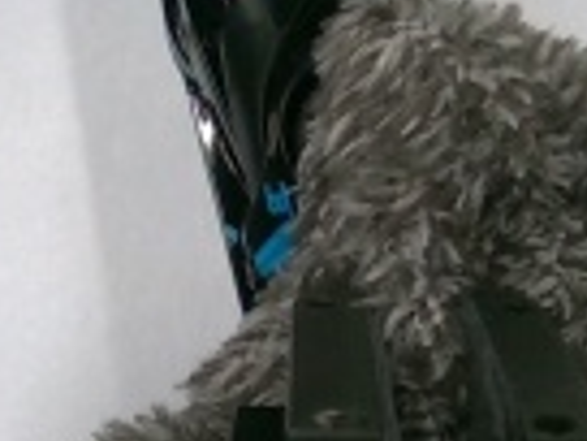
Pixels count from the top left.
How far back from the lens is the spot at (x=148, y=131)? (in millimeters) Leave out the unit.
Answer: 205
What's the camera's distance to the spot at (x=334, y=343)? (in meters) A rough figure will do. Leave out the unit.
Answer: 0.09
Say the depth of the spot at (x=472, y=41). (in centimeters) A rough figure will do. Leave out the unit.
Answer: 13
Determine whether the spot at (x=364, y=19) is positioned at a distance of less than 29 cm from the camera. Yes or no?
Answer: Yes
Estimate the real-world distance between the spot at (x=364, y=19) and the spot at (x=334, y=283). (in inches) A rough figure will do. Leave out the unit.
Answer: 2
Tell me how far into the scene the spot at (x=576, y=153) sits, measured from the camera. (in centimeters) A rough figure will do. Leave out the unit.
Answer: 12
